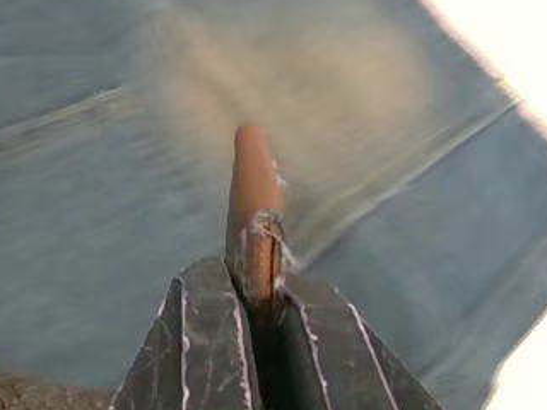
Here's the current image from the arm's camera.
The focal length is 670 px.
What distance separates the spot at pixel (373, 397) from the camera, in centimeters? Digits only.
7.0
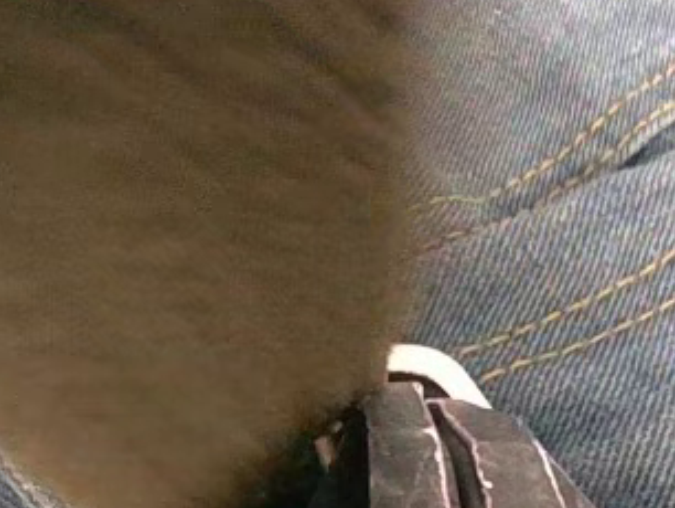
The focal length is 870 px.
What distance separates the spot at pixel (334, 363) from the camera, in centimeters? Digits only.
8.2
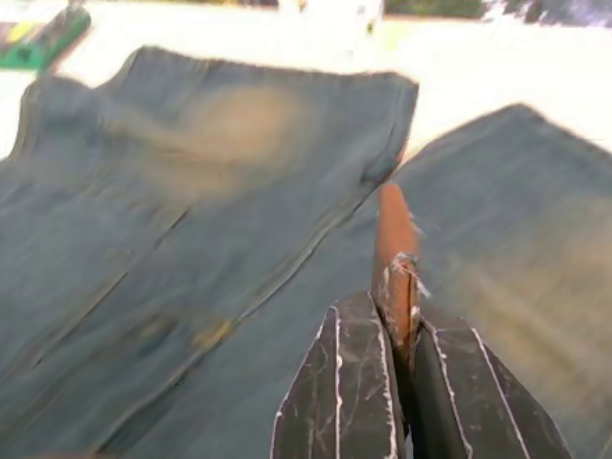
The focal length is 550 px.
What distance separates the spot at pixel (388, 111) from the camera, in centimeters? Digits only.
39.7
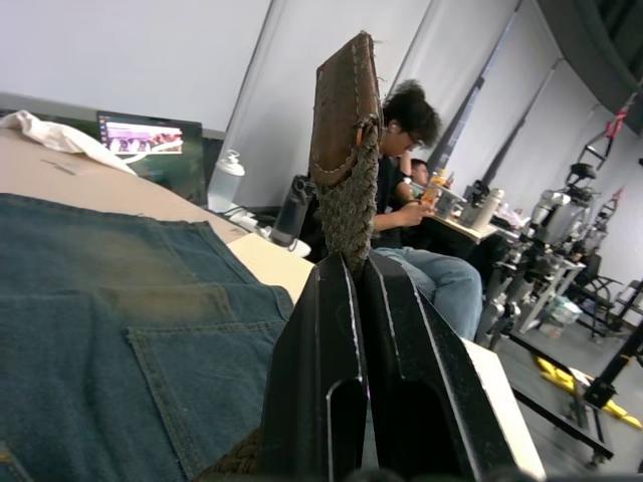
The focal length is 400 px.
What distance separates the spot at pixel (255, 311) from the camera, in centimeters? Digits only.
38.7
